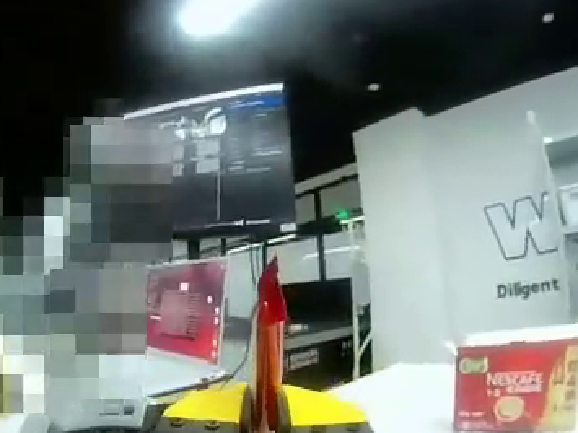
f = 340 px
Which one's nearer, pixel (429, 323) or the monitor at (222, 158)? Return JSON.
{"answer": "monitor at (222, 158)"}

Distance between the monitor at (222, 158) and the pouch at (266, 365) please
Give it in meters. Return JSON.
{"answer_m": 0.69}

How far is the pouch at (266, 365) beyond pixel (232, 427) as seen from the camera (meters)? Return JSON.
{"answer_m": 0.02}

If I'm looking through this camera, how far away is pixel (321, 388) (meters)? Return JSON.
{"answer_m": 2.47}

what depth is pixel (290, 64) at
Give it in meters. Return JSON.
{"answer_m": 2.43}

How far is pixel (430, 33) from where the picture was taken (meters)? Return JSON.
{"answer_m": 2.08}

Find the depth of pixel (233, 64). Give it in meters. Return JSON.
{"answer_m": 2.39}

i need the depth for pixel (461, 217)
Give it in meters. Return JSON.
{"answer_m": 2.64}

